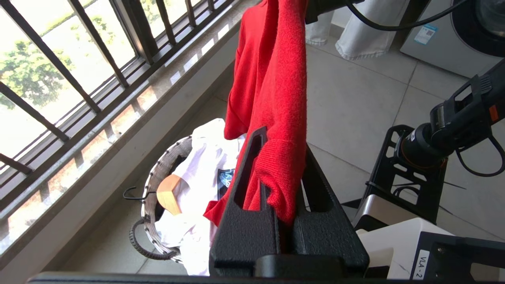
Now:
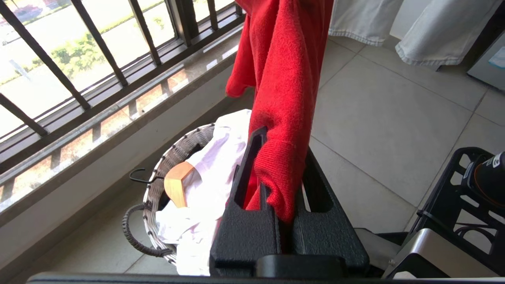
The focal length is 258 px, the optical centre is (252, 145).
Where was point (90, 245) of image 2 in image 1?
[92, 264]
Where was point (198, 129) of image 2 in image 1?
[177, 143]
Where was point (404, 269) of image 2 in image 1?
[359, 227]
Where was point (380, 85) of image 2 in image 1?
[330, 71]
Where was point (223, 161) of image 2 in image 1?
[206, 167]
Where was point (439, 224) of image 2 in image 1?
[380, 189]
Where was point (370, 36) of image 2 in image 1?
[313, 38]
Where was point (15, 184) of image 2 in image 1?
[10, 224]
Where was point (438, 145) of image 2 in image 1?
[384, 118]
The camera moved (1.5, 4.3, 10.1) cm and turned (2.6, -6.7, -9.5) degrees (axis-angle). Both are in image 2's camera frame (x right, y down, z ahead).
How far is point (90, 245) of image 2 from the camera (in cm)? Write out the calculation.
Same point in image 1: (92, 264)
Lens distortion: small
Without the rotation = (92, 264) rotated by (-2.6, 6.7, 9.5) degrees = (111, 245)
Shift in x = 111 - 90 = 21 px
Pixels from centre = 111 - 252 = -141 px
Depth = (focal length × move right - pixels from centre × move ahead) / shift = (258 × 1.5 - (-141) × 10.1) / 21 = (387 - (-1424.1)) / 21 = 1811.1 / 21 = 86.2 cm
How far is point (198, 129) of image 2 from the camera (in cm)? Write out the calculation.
Same point in image 1: (177, 143)
Lens distortion: small
Without the rotation = (177, 143) rotated by (-2.6, 6.7, 9.5) degrees = (209, 145)
Shift in y = 145 - 129 = 16 px
Pixels from centre = 145 - 145 = 0 px
Depth = (focal length × move down - pixels from centre × move ahead) / shift = (258 × 4.3 - 0 × 10.1) / 16 = (1109.4 - 0) / 16 = 1109.4 / 16 = 69.3 cm
